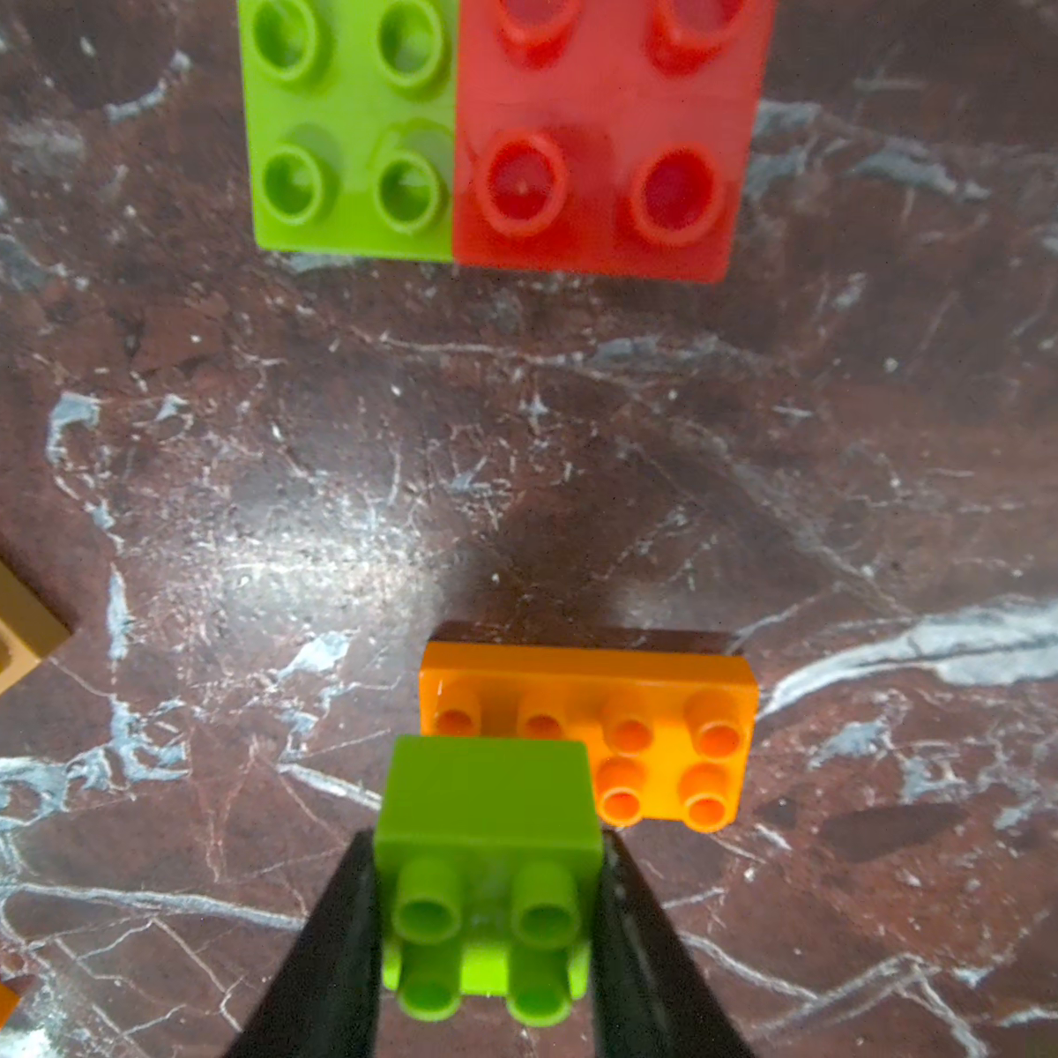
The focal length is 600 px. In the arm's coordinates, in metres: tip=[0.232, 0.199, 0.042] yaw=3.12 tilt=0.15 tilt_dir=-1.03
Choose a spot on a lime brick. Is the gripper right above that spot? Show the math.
Lime brick: pixel (488, 839)
Going straight down, the gripper lands at: (486, 858)
Error right in the picture ≈ 0.001 m
Error up in the picture ≈ 0.013 m
Picture right, in the arm's axes = (cos(yaw), sin(yaw)) = (cos(3.12), sin(3.12)) = (-1.000, 0.022)
Picture up, in the arm's axes = (-sin(yaw), cos(yaw)) = (-0.022, -1.000)
Move = error right * picture right + error up * picture up = 0.001 * (-1.000, 0.022) + 0.013 * (-0.022, -1.000) = (-0.001, -0.013) m
New position = tip + move = (0.232, 0.199) + (-0.001, -0.013) = (0.231, 0.186) m
Length of the move = sqrt((-0.001)^2 + (-0.013)^2) = 0.013 m
Lined up (within 0.02 m)? 0.013 < 0.02, so yes
